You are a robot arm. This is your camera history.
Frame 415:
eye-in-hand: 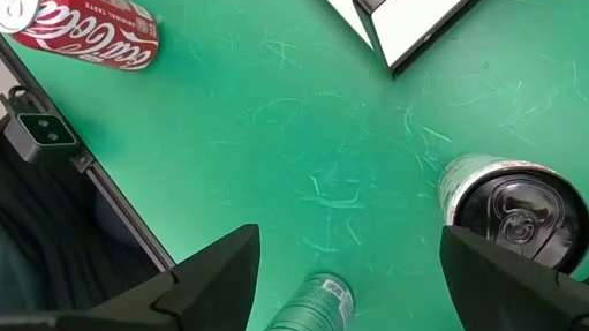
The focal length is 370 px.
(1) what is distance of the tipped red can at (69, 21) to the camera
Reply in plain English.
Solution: 292 millimetres, roughly.
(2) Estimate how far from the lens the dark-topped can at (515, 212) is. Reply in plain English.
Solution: 153 millimetres.
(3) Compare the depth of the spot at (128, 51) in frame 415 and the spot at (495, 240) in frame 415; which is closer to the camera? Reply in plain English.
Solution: Pretty sure it's the spot at (495, 240) in frame 415.
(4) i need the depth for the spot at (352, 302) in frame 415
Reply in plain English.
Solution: The depth is 334 millimetres.
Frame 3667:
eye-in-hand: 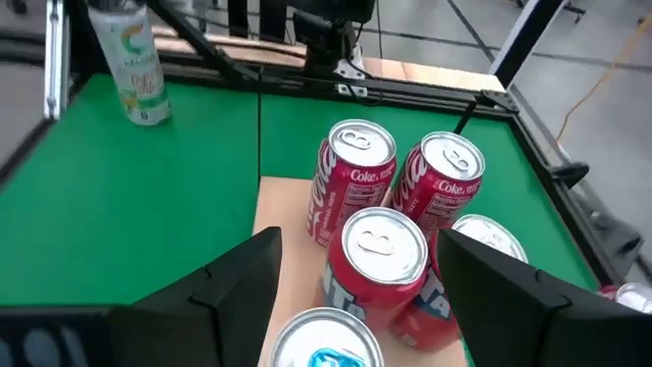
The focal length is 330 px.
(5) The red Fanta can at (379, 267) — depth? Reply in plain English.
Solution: It's 193 millimetres away.
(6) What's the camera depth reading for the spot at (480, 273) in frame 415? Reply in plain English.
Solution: Maybe 81 millimetres.
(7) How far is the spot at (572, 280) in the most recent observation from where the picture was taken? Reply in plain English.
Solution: 412 millimetres or so.
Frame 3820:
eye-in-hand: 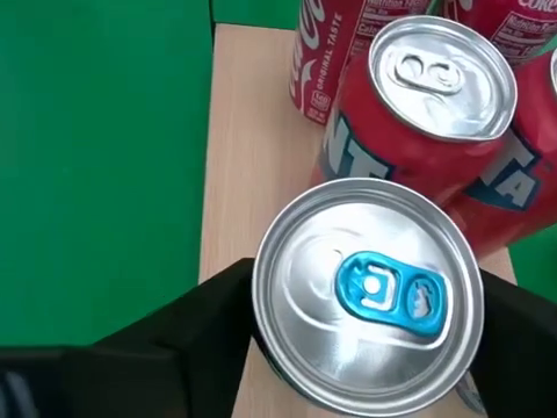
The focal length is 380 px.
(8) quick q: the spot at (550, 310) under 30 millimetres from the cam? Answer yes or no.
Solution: no
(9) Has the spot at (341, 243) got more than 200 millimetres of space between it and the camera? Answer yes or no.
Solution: no
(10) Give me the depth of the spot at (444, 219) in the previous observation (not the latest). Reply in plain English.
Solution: Roughly 278 millimetres from the viewpoint.
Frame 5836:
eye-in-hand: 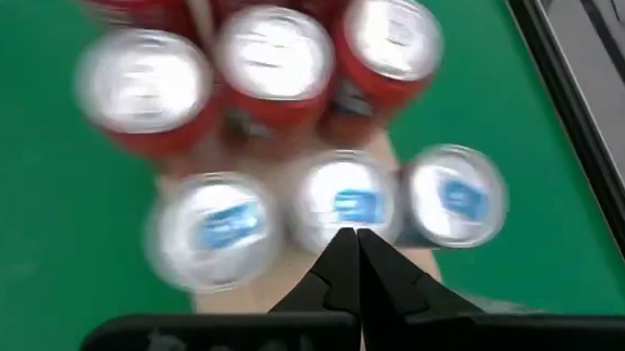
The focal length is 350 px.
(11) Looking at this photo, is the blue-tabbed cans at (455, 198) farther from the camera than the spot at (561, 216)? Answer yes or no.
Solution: no
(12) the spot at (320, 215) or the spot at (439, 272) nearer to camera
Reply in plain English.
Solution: Should be the spot at (320, 215).
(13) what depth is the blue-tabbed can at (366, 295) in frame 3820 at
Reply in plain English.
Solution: It's 83 millimetres away.
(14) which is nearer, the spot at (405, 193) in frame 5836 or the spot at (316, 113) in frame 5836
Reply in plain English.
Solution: The spot at (405, 193) in frame 5836.
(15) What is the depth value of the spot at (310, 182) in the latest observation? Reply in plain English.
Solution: The camera is 162 millimetres from the spot at (310, 182) in the latest observation.
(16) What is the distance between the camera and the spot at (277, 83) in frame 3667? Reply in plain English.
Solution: Looks like 547 millimetres.
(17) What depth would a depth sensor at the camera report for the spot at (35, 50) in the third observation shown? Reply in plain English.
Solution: Depth: 316 millimetres.
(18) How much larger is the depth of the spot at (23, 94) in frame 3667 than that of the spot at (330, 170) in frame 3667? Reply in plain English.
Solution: Depth difference is 206 millimetres.
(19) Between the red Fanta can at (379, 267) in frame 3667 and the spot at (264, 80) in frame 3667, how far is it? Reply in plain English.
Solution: It comes to 438 millimetres.
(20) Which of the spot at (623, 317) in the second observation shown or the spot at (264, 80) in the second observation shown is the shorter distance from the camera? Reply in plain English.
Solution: Should be the spot at (623, 317) in the second observation shown.
